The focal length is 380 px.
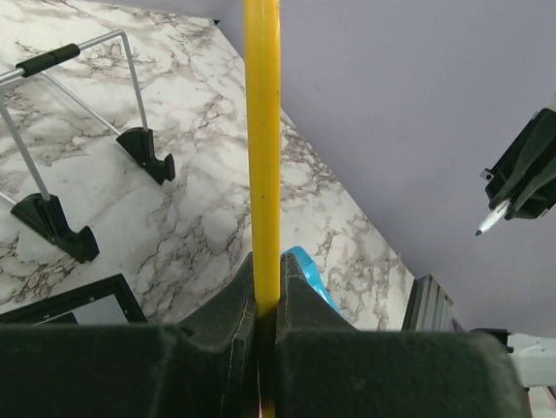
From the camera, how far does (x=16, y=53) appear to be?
0.42m

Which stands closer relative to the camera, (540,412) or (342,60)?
(342,60)

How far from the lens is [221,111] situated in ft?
2.10

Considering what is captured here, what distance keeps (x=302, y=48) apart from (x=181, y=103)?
348mm

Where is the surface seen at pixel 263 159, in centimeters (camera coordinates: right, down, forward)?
(-0.3, -0.9, 7.1)

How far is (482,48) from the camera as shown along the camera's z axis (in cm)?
65.7

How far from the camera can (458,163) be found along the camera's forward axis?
2.435 ft

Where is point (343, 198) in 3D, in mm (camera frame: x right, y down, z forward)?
(135, -22, 781)

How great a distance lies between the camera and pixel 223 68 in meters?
0.73

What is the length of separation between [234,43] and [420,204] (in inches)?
21.54

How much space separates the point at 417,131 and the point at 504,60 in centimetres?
18.9

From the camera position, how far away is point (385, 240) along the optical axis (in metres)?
0.82

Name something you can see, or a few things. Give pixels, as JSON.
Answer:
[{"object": "wire stand", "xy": [53, 228]}]

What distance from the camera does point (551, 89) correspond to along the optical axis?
630 mm

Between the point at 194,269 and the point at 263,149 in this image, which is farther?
the point at 194,269

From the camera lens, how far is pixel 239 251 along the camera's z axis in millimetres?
488

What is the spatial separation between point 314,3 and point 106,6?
0.39 meters

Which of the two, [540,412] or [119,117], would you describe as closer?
[119,117]
